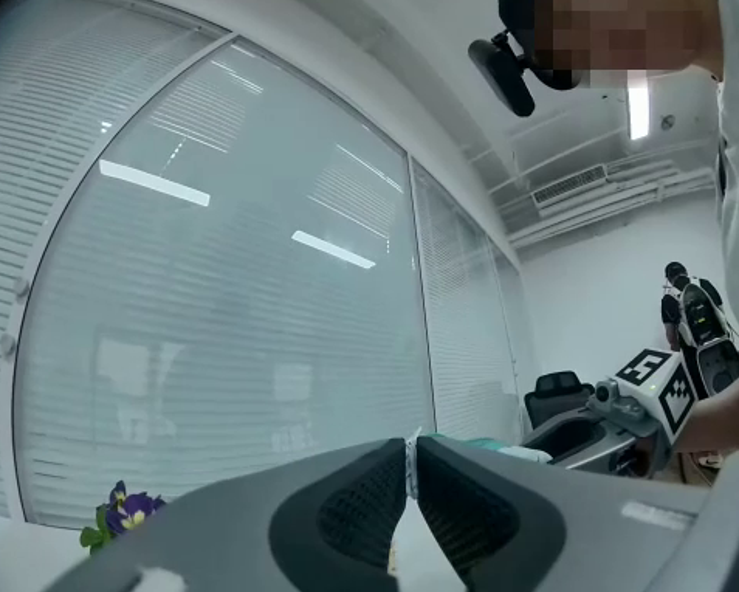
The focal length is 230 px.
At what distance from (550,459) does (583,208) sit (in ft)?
9.51

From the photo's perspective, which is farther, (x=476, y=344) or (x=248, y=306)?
(x=476, y=344)

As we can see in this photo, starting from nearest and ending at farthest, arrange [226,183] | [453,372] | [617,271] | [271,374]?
1. [271,374]
2. [226,183]
3. [453,372]
4. [617,271]

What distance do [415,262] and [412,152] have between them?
816 millimetres

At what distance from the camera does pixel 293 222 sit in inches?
25.41

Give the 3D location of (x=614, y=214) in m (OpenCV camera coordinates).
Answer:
(2.646, -1.024, 1.698)

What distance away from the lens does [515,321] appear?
1765 millimetres

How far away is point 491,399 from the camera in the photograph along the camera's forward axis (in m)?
1.07

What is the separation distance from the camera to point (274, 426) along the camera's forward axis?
1.478 ft

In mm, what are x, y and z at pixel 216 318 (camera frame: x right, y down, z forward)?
(-316, 39, 451)

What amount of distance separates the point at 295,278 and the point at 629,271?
3133 mm

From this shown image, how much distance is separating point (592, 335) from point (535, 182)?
1954 millimetres

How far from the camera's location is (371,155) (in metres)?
1.01

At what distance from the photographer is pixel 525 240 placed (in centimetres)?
241.1

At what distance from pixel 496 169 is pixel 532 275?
136.2cm

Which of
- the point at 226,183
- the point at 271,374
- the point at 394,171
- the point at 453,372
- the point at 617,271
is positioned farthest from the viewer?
the point at 617,271

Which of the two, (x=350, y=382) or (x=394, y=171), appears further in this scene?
(x=394, y=171)

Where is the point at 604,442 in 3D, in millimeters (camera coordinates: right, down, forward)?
(198, 124, 113)

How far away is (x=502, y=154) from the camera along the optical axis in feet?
6.68

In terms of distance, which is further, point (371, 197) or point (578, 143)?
point (578, 143)

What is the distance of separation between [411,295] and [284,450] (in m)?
0.66

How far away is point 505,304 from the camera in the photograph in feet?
5.58

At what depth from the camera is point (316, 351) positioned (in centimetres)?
58.0
